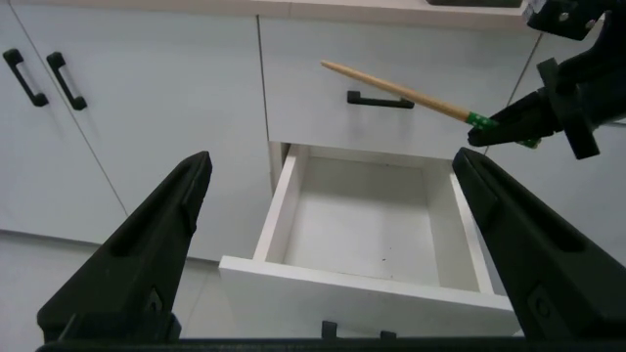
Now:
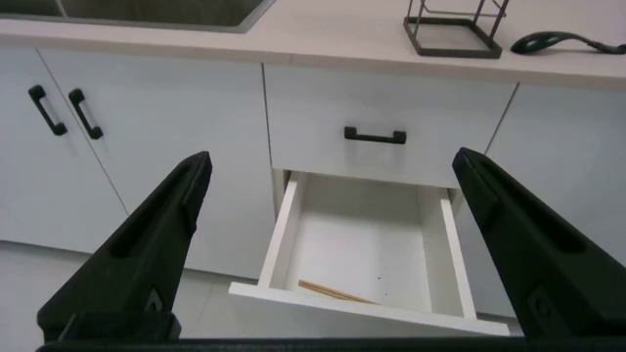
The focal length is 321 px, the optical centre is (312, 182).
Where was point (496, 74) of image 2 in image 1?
[516, 24]
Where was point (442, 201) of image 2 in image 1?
[452, 177]
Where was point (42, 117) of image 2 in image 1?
[21, 87]
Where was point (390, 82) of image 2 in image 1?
[398, 37]
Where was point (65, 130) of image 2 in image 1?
[45, 101]
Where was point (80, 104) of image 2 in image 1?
[61, 69]
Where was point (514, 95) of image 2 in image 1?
[535, 49]
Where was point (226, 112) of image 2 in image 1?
[218, 77]
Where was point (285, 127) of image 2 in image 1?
[282, 93]
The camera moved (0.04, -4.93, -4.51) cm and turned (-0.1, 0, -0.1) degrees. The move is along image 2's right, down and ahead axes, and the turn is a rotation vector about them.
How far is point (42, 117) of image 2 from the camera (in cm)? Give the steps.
In image 1: (21, 87)
Lens distortion: small
With the camera's turn undone = (21, 87) rotated by (0.1, 0, 0.1) degrees = (21, 86)
Parallax in y = 86 − 117 = -31 px
Pixels from centre = 86 − 182 = -96 px
Depth = (focal length × move down − pixels from centre × move ahead) ÷ parallax = (321 × (-4.93) − (-96) × (-4.51)) ÷ (-31) = (-1582.53 − 432.96) ÷ (-31) = -2015.49 ÷ (-31) = 65.0 cm
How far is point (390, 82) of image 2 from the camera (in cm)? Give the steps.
In image 1: (398, 37)
Lens distortion: small
With the camera's turn undone = (398, 37) rotated by (0.1, 0, 0.1) degrees = (398, 36)
Parallax in y = 36 − 82 = -46 px
Pixels from centre = 36 − 182 = -146 px
Depth = (focal length × move down − pixels from centre × move ahead) ÷ parallax = (321 × (-4.93) − (-146) × (-4.51)) ÷ (-46) = (-1582.53 − 658.46) ÷ (-46) = -2240.99 ÷ (-46) = 48.7 cm
